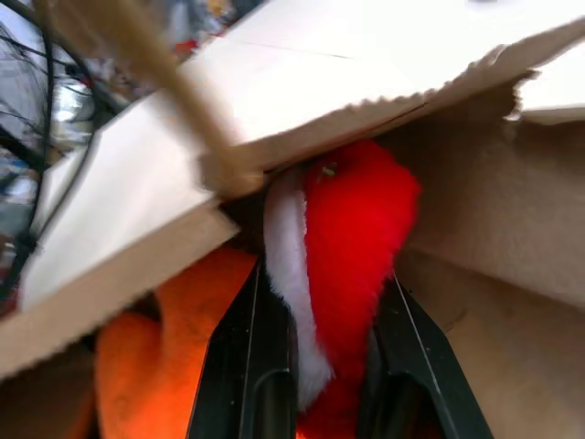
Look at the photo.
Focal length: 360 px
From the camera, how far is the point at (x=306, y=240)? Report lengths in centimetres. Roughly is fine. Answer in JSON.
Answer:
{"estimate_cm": 6}
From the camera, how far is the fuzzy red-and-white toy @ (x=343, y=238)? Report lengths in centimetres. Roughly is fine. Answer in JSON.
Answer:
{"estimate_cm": 6}
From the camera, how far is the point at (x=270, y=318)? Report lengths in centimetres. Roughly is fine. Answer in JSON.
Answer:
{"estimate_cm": 6}
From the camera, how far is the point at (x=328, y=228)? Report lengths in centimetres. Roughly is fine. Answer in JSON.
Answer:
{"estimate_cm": 6}
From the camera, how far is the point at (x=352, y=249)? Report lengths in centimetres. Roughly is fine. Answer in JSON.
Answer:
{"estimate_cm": 6}
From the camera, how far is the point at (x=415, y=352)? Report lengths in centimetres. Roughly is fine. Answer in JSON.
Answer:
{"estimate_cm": 6}
